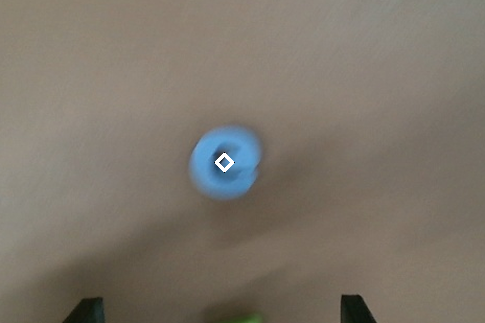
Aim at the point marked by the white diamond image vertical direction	up
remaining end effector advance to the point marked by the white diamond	0.036 m
